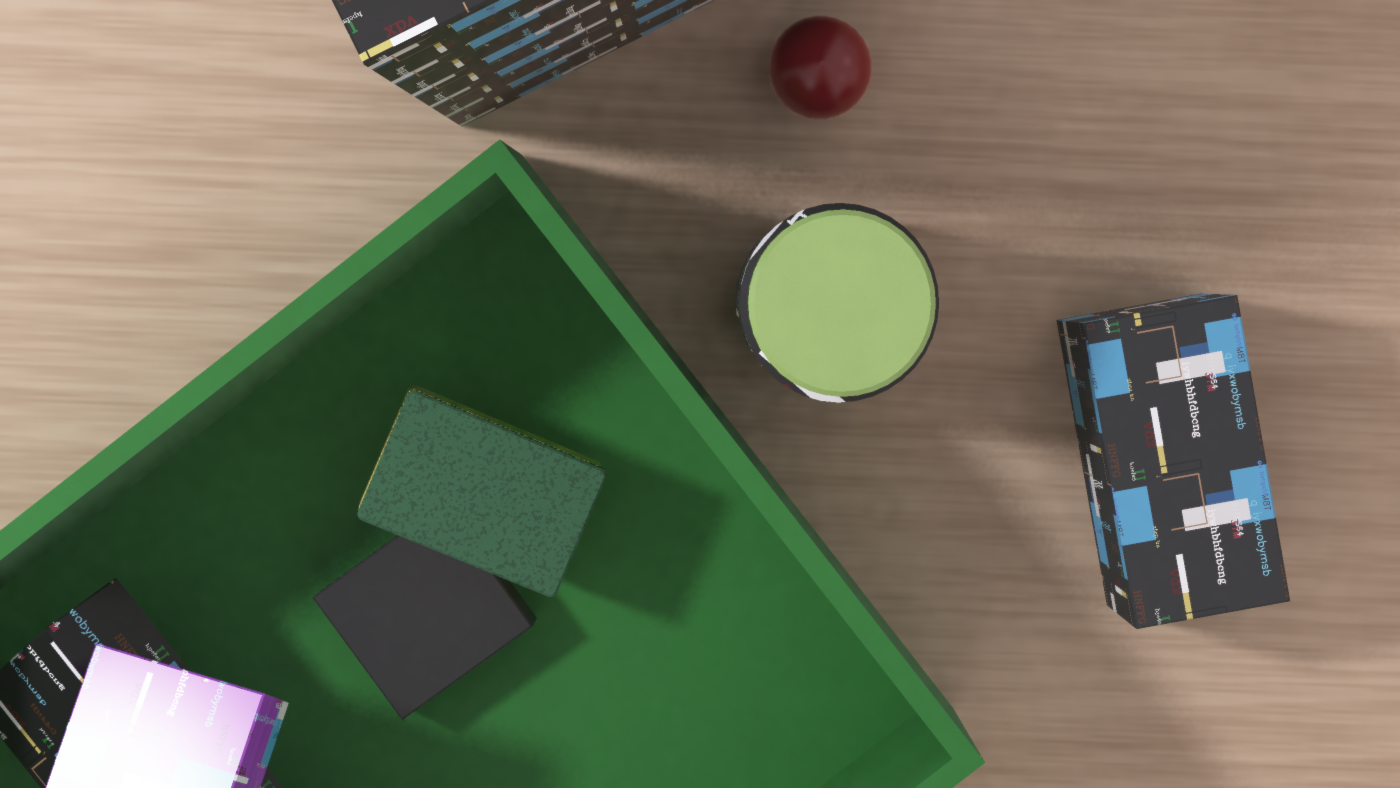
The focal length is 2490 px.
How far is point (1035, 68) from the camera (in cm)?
105.5
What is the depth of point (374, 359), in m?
1.057
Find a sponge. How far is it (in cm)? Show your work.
Location: (482, 491)
Edge pixels: (383, 450), (581, 533)
Span in the image = √((581 − 383)² + (533 − 450)²) = 215 px
Real span ≈ 8.6 cm
Depth = focal length × real span ÷ span in the image = 2490 × 8.6 ÷ 215 = 99.6 cm
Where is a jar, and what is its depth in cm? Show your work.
Location: (838, 302)
Edge pixels: (784, 220), (893, 384)
Span in the image = √((893 − 784)² + (384 − 220)²) = 197 px
Real span ≈ 7.3 cm
Depth = focal length × real span ÷ span in the image = 2490 × 7.3 ÷ 197 = 92.3 cm
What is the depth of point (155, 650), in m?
0.992
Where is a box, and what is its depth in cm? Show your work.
Location: (1173, 459)
Edge pixels: (1146, 304), (1201, 616)
Span in the image = √((1201 − 1146)² + (616 − 304)²) = 317 px
Real span ≈ 12.6 cm
Depth = focal length × real span ÷ span in the image = 2490 × 12.6 ÷ 317 = 99.0 cm
